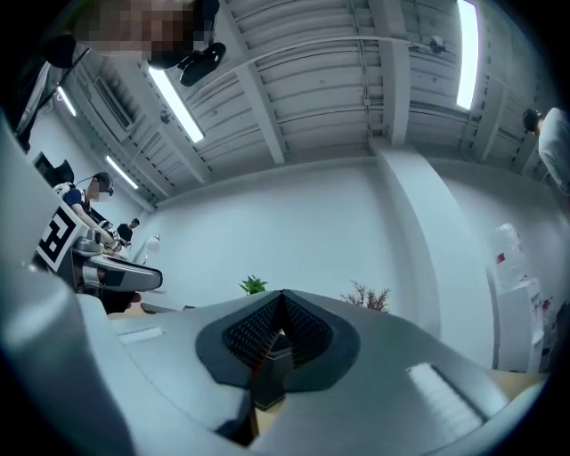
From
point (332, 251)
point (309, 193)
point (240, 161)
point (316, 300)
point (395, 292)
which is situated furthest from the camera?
point (240, 161)

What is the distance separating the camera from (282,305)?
0.322ft

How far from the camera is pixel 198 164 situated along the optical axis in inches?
84.39

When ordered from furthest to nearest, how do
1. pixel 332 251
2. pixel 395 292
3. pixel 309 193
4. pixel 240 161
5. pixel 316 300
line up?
pixel 240 161
pixel 309 193
pixel 332 251
pixel 395 292
pixel 316 300

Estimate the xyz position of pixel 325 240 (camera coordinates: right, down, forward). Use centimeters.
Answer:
(35.7, 12.7, 116.1)

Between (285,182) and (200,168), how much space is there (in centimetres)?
175.6

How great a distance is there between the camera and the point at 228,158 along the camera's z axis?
6.863 feet

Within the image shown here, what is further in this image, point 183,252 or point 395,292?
point 183,252

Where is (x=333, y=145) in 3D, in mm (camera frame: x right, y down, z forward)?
(691, -1150, 1702)

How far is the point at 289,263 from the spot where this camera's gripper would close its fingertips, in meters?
1.09

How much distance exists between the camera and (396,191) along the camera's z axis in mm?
1010

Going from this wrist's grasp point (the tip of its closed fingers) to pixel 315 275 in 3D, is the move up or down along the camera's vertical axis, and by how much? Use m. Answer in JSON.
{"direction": "down", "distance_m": 0.350}

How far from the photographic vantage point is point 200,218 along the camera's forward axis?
197.0 centimetres

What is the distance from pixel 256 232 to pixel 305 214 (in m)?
0.57

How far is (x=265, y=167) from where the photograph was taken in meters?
1.87

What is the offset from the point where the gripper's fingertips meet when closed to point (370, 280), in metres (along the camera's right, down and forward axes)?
(0.632, 0.356, 0.749)

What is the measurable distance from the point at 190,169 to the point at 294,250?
2.41 metres

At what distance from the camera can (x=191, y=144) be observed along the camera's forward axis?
1.91m

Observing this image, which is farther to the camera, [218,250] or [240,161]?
[240,161]

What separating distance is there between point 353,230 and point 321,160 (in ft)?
3.31

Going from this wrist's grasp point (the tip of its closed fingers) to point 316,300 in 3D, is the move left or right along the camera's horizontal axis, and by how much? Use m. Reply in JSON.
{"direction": "right", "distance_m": 0.029}

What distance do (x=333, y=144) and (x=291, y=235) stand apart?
1.46 m

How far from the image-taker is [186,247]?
1.78 metres

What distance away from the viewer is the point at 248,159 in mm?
2083

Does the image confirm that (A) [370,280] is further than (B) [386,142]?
No

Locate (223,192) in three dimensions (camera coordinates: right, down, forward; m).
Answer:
(-1.039, -0.550, 2.095)

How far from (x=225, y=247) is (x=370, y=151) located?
86.80 inches
